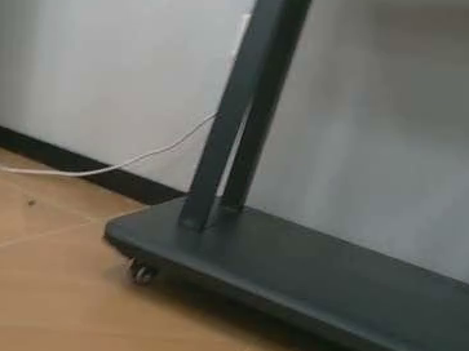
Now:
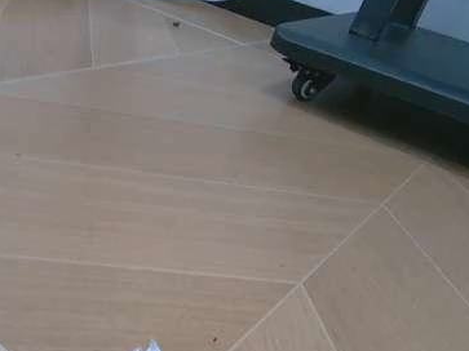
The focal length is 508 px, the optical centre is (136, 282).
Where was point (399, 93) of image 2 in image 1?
[216, 286]
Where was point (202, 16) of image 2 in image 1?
[61, 190]
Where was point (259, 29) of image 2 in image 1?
[114, 201]
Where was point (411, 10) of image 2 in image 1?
[236, 197]
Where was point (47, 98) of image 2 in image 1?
out of view
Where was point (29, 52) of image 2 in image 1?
out of view
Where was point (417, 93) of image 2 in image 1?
[231, 287]
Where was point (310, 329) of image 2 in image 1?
out of view
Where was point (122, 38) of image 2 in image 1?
out of view
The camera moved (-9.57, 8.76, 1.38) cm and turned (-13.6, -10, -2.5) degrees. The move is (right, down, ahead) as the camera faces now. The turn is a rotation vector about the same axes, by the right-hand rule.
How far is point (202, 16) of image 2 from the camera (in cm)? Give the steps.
In image 1: (61, 190)
Lens distortion: small
With the camera's turn undone = (61, 190) rotated by (13.6, 10, 2.5) degrees = (155, 57)
Parallax in x = 155 − 202 = -47 px
Pixels from centre = 155 − 136 = 19 px
Depth = (focal length × move right − pixels from centre × move ahead) ÷ parallax = (508 × (-9.57) − 19 × 1.38) ÷ (-47) = (-4861.56 − 26.22) ÷ (-47) = -4887.78 ÷ (-47) = 104.0 cm
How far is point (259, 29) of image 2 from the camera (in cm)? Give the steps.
In image 1: (114, 201)
Lens distortion: small
With the camera's turn undone = (114, 201) rotated by (13.6, 10, 2.5) degrees = (212, 69)
Parallax in x = 212 − 259 = -47 px
Pixels from centre = 212 − 136 = 76 px
Depth = (focal length × move right − pixels from centre × move ahead) ÷ parallax = (508 × (-9.57) − 76 × 1.38) ÷ (-47) = (-4861.56 − 104.88) ÷ (-47) = -4966.44 ÷ (-47) = 105.7 cm
